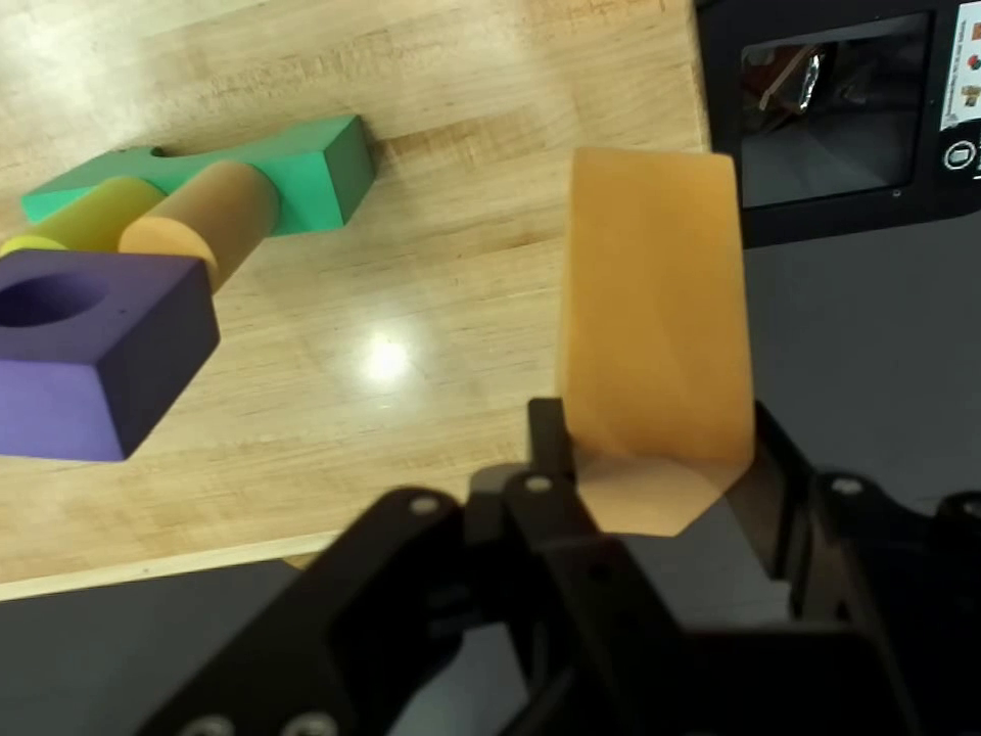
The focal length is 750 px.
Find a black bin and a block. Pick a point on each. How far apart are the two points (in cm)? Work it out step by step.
Black bin: at (914, 184), depth ≈ 89.5 cm
Block: at (657, 295), depth ≈ 16.6 cm
Offset in the image plane ≈ 48.9 cm
Depth offset = 89.5 - 16.6 = 72.9 cm
Distance = √(offset in the image plane² + depth offset²) = √(48.9² + 72.9²) = 87.8 cm
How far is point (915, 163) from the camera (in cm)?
88.2
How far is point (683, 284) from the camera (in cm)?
16.7
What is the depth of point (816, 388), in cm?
159.9
